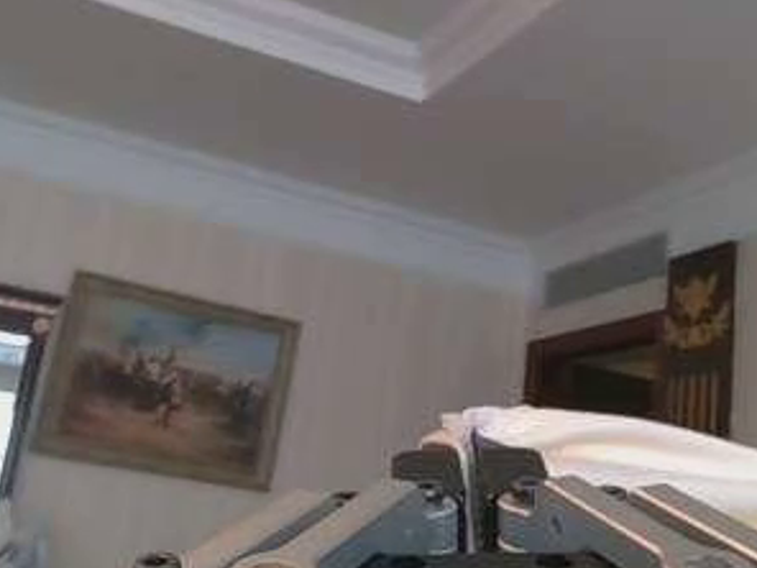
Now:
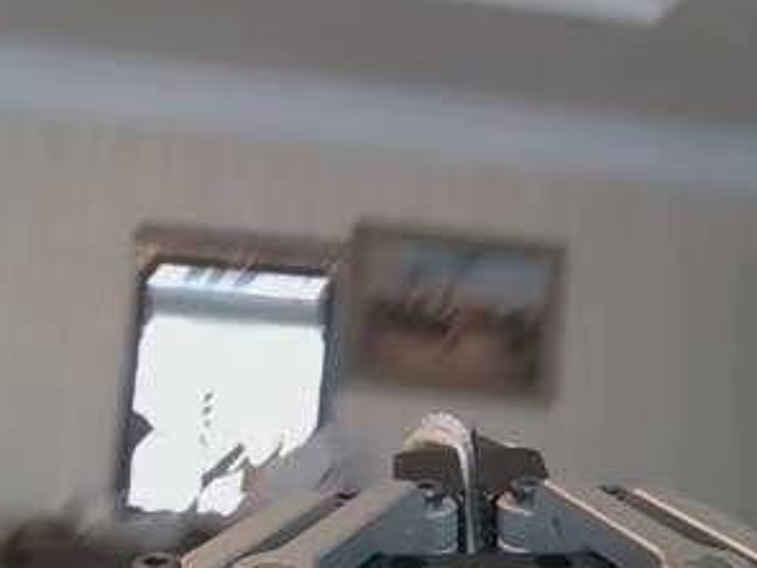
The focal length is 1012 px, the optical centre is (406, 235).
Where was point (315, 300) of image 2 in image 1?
[17, 356]
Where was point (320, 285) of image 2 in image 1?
[24, 339]
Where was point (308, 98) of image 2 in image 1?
[40, 132]
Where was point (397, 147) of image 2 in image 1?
[134, 198]
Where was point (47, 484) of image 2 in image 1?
out of view
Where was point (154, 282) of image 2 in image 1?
out of view
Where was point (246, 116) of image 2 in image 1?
out of view
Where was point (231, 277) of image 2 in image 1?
out of view
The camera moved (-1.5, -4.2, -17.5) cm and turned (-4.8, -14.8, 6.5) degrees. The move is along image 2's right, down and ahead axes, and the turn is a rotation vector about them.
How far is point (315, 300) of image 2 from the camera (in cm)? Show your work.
Match in image 1: (17, 356)
Lens distortion: small
Corrected for the turn = (17, 356) rotated by (4.8, 14.8, -6.5) degrees = (307, 292)
Shift in x = 307 - 315 = -8 px, too small to triangulate
Depth by eye ~ 359.4 cm
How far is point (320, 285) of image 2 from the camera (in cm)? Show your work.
Match in image 1: (24, 339)
Lens distortion: small
Corrected for the turn = (24, 339) rotated by (4.8, 14.8, -6.5) degrees = (311, 276)
Shift in x = 311 - 320 = -9 px, too small to triangulate
Depth by eye ~ 360.6 cm
